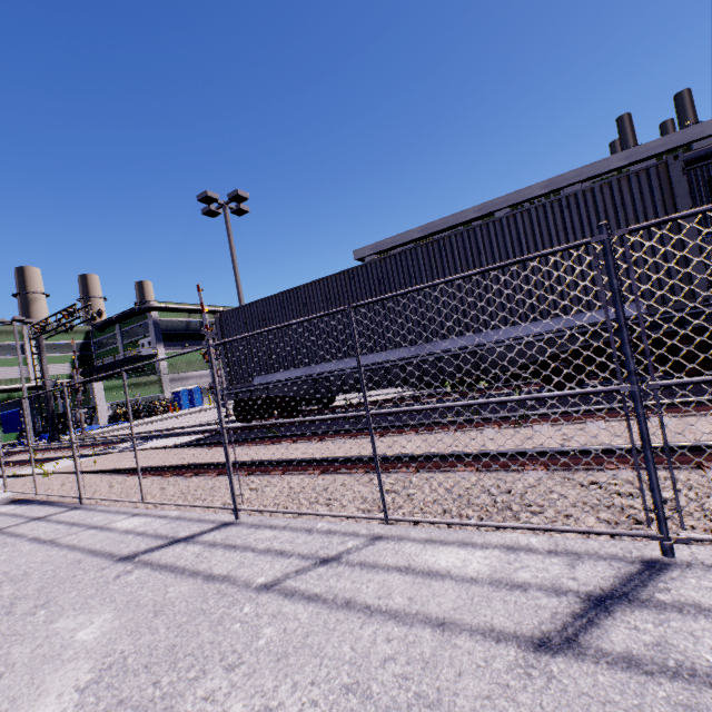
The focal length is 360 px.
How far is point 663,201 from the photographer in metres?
6.37

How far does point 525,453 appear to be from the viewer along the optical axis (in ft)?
12.8

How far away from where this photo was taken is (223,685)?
1980mm

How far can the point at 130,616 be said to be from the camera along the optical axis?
2789mm

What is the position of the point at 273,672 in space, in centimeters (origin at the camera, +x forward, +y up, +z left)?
(201, -179, 47)

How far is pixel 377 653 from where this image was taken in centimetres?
201

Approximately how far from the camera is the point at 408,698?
5.63 ft

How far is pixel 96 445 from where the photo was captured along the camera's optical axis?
16.7 metres

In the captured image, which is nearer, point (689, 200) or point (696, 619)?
point (696, 619)

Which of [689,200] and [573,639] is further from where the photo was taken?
[689,200]

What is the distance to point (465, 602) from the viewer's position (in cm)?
229

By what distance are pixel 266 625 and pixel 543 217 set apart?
26.6 feet

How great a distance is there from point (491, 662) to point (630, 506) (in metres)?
1.88

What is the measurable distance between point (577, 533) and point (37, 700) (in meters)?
3.68

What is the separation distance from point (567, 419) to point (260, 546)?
4717mm

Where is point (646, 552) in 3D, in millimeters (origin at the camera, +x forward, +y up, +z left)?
(2455, -1354, -2006)

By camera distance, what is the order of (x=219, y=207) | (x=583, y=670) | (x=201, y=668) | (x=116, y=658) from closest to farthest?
1. (x=583, y=670)
2. (x=201, y=668)
3. (x=116, y=658)
4. (x=219, y=207)

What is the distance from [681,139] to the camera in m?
18.7

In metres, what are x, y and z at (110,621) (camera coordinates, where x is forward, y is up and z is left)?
(2.78, -2.07, 1.91)

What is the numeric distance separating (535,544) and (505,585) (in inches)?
22.6

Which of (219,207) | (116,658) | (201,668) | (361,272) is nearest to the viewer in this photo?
(201,668)

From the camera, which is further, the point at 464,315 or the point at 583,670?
the point at 464,315

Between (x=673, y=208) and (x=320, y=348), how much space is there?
8081 millimetres
